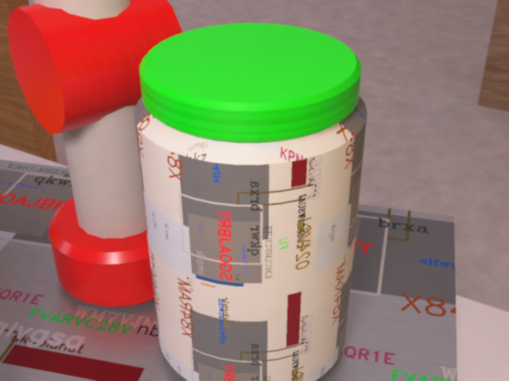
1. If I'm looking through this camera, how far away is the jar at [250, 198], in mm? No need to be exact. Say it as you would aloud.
two hundred thirty-four millimetres
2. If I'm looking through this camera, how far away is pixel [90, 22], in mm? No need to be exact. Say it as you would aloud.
two hundred eighty millimetres
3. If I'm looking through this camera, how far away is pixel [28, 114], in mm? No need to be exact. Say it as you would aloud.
one thousand four hundred twenty-two millimetres
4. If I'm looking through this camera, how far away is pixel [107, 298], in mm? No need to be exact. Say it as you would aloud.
three hundred thirty-eight millimetres
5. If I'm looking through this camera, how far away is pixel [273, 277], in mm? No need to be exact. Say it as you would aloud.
two hundred fifty-four millimetres
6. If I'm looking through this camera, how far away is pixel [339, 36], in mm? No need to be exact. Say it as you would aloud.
two thousand eight hundred eighty-three millimetres
